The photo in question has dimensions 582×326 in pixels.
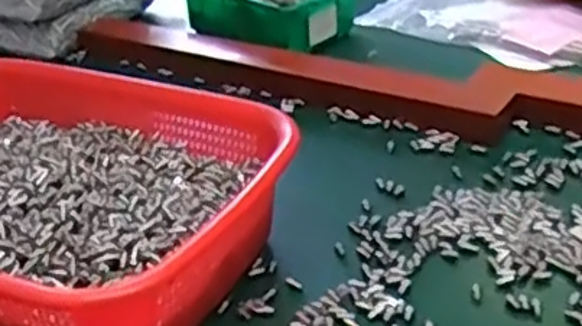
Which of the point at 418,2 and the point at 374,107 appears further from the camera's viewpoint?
the point at 418,2

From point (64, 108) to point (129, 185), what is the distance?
122 mm

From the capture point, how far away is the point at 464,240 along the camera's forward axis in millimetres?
500

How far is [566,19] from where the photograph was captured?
0.75 meters

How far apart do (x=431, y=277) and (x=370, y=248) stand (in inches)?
1.57

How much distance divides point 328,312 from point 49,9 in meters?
0.44

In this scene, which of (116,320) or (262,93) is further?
(262,93)

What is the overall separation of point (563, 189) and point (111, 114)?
29.7 centimetres

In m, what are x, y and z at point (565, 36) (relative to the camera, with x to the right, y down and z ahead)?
(0.227, -0.106, 0.722)

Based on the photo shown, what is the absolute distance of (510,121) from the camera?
614 millimetres

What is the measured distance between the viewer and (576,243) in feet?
1.61

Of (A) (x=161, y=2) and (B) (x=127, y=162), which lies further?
(A) (x=161, y=2)

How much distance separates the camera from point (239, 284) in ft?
1.55

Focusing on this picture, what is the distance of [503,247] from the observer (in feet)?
1.61

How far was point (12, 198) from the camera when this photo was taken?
1.517 ft

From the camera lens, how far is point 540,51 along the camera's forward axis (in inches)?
28.04

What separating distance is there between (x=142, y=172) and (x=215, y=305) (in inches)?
3.99

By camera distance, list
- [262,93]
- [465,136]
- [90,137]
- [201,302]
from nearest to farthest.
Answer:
[201,302]
[90,137]
[465,136]
[262,93]

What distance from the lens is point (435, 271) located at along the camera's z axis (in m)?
0.48

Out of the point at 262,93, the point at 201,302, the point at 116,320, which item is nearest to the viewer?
the point at 116,320

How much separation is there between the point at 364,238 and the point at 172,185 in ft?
0.39

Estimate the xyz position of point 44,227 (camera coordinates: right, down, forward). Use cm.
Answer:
(-13.4, 3.5, 44.0)

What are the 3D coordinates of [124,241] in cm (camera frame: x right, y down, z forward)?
(-8.7, 4.1, 42.9)
